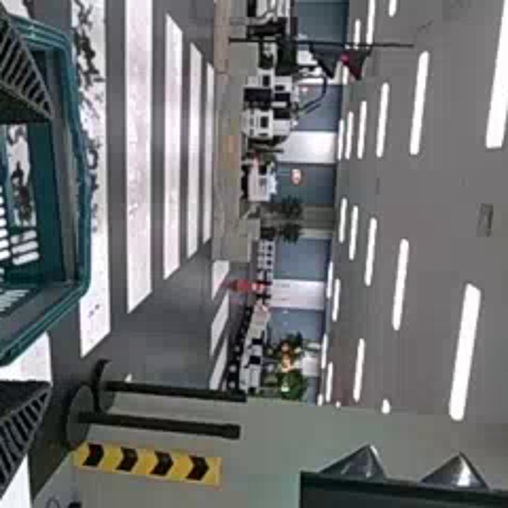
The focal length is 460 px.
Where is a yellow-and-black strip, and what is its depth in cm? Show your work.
Pixel: (170, 466)
Opposite edges: (72, 454), (220, 472)
Apparent span = √((220 − 72)² + (472 − 454)²) = 149 px
Physical span ≈ 79.6 cm
Depth = focal length × physical span / apparent span = 460 × 79.6 / 149 = 245.7 cm
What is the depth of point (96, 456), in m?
2.43
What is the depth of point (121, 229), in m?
2.98
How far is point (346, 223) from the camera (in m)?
11.47
